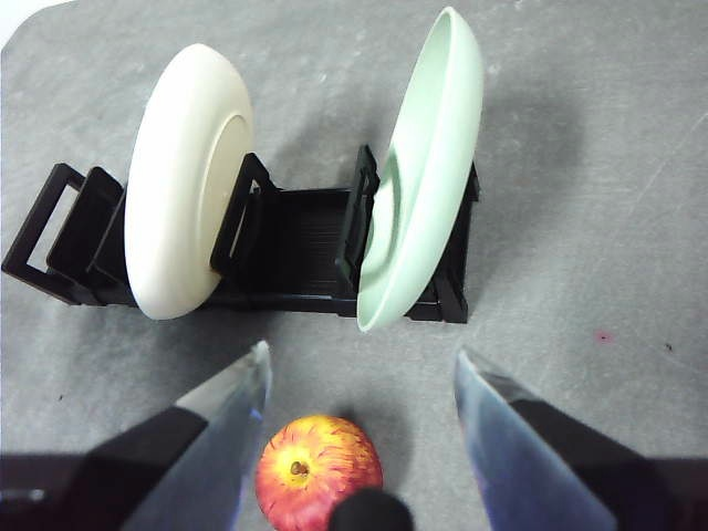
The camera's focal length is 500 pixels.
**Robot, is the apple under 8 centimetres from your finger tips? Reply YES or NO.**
NO

